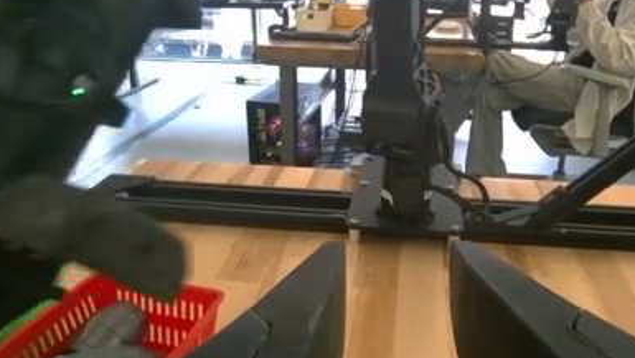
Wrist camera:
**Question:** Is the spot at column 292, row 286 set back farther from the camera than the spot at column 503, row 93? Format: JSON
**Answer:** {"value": false}

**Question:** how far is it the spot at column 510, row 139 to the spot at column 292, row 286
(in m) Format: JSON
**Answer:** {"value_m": 2.646}

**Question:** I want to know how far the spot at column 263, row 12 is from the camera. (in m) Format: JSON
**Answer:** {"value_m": 4.038}

